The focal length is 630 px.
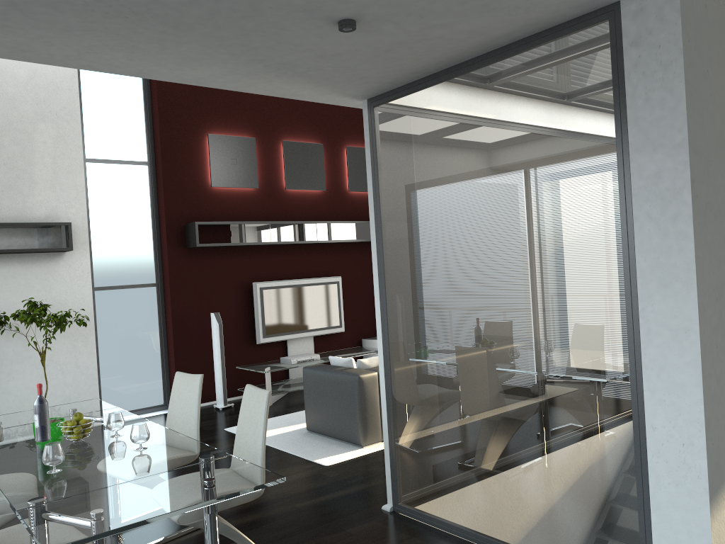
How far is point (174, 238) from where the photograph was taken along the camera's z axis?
25.3 feet

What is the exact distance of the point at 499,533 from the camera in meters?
3.44

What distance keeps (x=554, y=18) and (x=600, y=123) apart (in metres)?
0.54

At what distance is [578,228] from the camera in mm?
2960

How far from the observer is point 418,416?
389cm

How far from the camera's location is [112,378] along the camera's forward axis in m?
7.40

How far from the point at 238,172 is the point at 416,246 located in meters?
4.95

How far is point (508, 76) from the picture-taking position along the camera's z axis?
10.6 feet

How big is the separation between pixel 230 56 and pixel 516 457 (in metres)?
2.54

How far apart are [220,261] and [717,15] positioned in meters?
6.38

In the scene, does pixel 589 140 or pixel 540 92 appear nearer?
pixel 589 140

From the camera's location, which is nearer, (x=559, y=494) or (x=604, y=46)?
(x=604, y=46)

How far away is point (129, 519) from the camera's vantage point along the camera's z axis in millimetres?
2312

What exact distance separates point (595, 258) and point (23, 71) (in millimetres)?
6411

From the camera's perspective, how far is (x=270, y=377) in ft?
25.1

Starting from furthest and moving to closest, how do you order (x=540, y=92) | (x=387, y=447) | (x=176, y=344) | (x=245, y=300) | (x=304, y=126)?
1. (x=304, y=126)
2. (x=245, y=300)
3. (x=176, y=344)
4. (x=387, y=447)
5. (x=540, y=92)

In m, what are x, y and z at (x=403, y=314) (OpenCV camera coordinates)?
(0.26, 0.27, 3.95)

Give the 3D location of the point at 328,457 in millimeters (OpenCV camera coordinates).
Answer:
(-286, 1580, 5338)

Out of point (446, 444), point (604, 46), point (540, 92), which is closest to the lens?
point (604, 46)

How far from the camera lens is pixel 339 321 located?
9.00m

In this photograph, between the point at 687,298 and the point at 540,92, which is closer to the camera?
the point at 687,298

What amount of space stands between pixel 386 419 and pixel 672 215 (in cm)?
224

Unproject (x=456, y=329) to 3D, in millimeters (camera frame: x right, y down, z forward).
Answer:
(539, 331, 3605)
